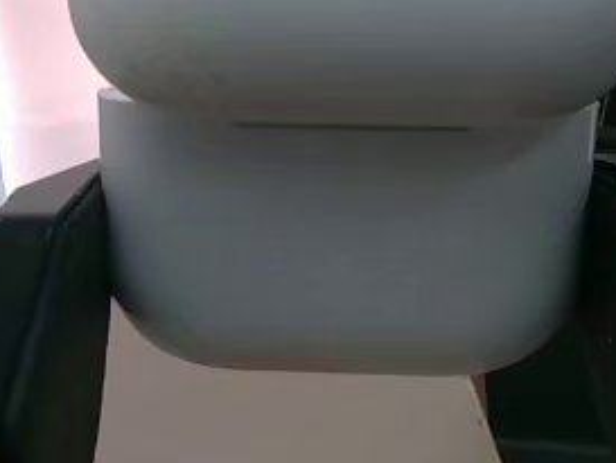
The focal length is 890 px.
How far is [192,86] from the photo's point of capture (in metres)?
0.077

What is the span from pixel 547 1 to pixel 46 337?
4.8cm

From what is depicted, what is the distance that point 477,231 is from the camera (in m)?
0.087

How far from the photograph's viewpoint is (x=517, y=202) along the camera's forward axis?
0.086 metres

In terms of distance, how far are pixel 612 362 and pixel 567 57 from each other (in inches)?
1.28

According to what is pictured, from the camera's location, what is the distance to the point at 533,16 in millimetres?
71

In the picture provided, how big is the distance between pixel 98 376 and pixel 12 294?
0.022m

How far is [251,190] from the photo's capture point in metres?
0.087

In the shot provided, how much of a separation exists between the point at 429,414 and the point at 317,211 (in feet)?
1.259

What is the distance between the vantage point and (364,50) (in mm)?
73

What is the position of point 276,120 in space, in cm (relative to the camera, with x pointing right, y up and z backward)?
(-0.3, 1.0, -8.1)

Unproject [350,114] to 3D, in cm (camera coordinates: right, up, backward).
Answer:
(0.4, 1.1, -7.9)

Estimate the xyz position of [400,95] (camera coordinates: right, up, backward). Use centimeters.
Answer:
(0.8, 1.2, -7.6)

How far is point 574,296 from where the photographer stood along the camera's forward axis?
96 millimetres

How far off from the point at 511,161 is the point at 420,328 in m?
0.019

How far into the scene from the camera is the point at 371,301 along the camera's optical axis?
0.296 feet

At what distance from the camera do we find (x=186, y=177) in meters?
0.086
